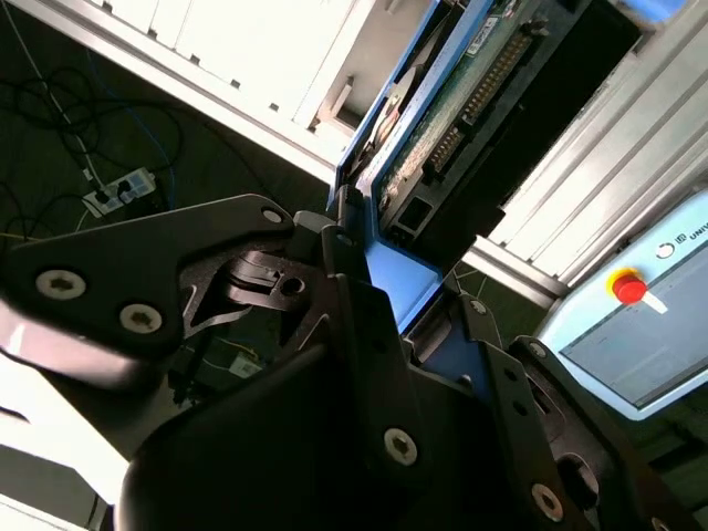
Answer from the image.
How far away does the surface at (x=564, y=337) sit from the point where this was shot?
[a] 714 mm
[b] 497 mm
[b] 497 mm
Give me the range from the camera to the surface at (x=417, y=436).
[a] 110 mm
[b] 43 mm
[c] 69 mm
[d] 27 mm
[c] 69 mm
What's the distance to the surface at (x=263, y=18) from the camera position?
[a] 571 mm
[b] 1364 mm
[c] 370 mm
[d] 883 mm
[c] 370 mm
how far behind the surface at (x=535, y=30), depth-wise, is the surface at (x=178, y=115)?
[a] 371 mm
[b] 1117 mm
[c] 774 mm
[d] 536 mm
[b] 1117 mm
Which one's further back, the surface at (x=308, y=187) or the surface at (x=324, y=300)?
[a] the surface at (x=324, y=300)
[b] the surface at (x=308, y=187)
[b] the surface at (x=308, y=187)
